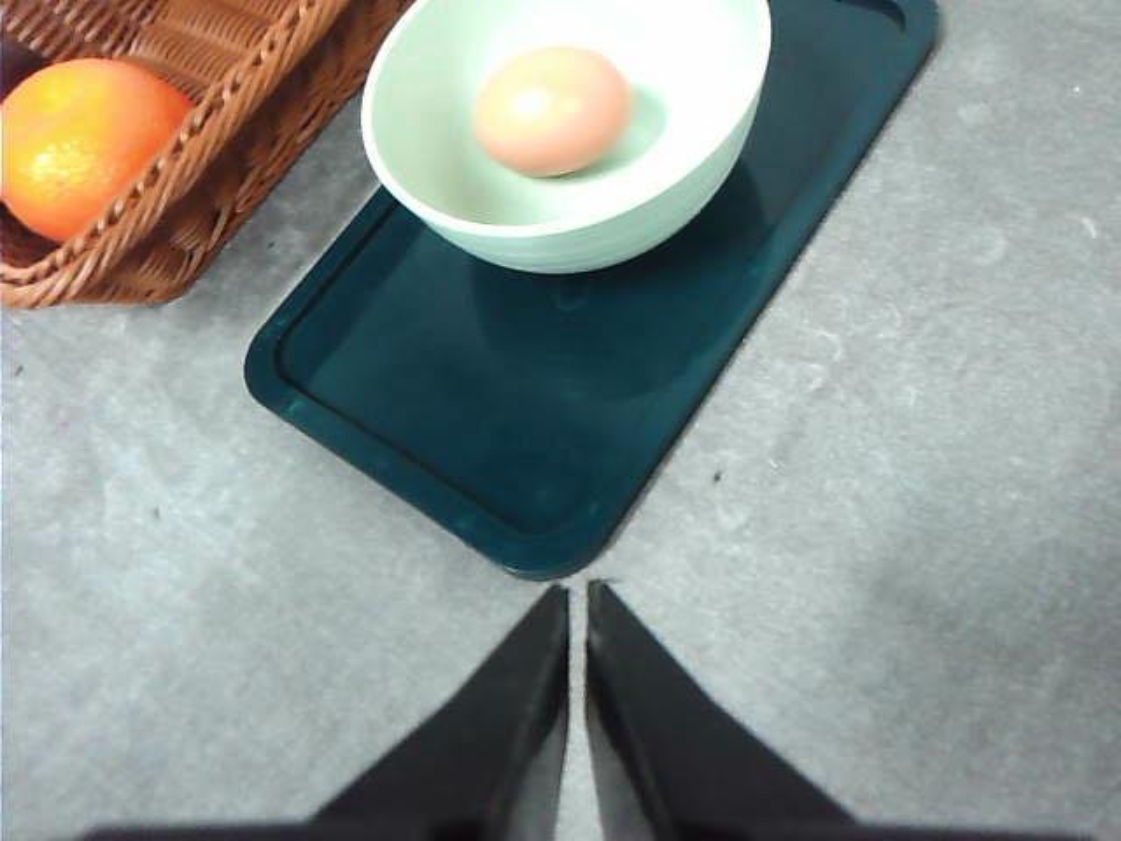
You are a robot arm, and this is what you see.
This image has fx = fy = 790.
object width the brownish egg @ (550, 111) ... 5.8cm
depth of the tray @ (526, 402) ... 27.3cm
